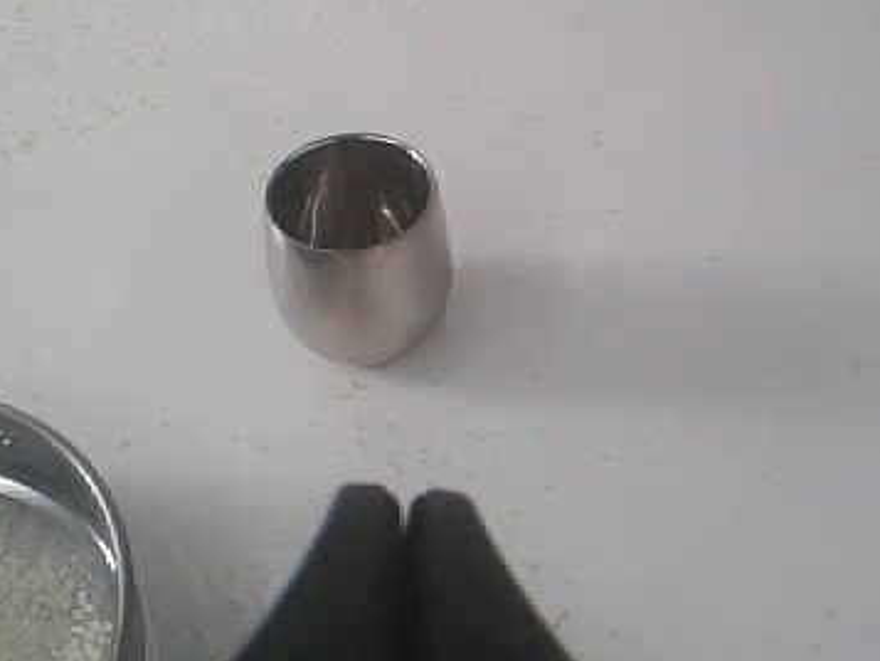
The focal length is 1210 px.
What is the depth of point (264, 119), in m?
0.621
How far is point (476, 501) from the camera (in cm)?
45.4
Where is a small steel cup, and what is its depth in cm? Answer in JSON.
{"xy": [353, 215], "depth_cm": 50.3}
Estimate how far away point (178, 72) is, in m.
0.655
